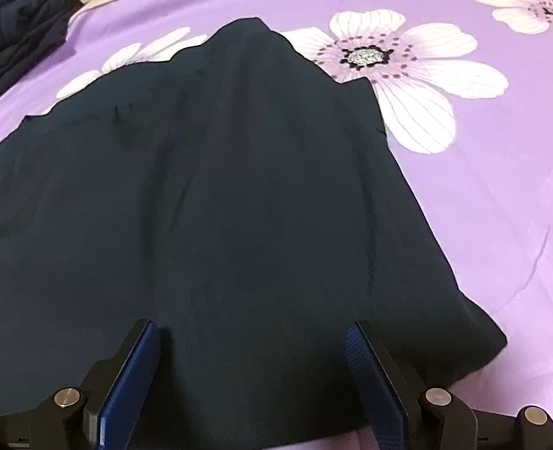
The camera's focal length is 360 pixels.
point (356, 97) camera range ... 0.196 meters
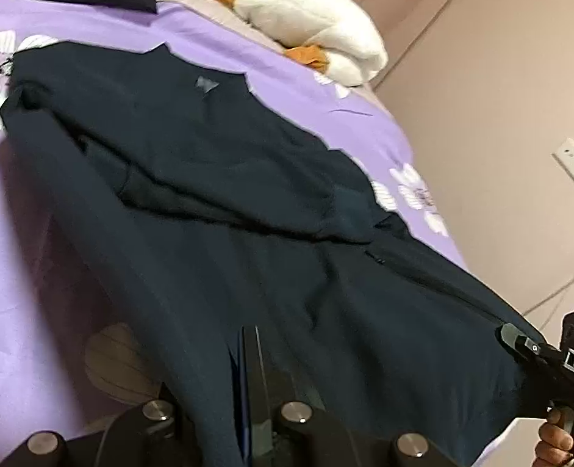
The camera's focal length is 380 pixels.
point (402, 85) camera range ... 1.616 meters
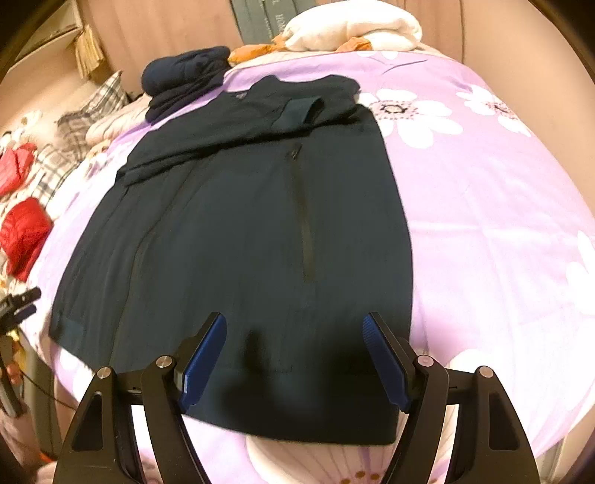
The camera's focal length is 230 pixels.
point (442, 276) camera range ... 0.151 meters
